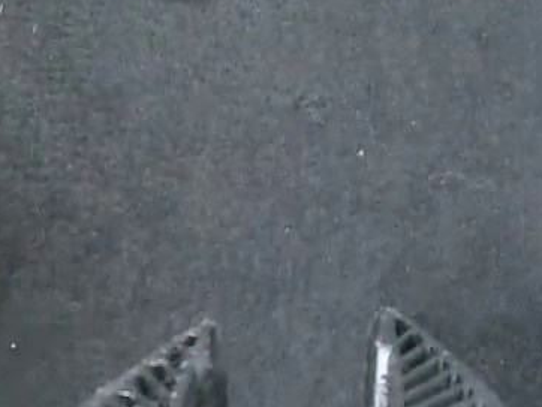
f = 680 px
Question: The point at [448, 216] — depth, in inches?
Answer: 8.2

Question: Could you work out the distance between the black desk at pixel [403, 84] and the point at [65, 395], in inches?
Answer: 5.6

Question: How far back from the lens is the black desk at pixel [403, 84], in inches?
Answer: 8.8

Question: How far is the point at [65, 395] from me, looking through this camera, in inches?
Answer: 7.7

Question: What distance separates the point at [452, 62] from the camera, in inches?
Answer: 8.8

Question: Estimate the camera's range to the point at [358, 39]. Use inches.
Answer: 9.0

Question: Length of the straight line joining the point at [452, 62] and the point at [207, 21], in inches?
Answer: 3.2

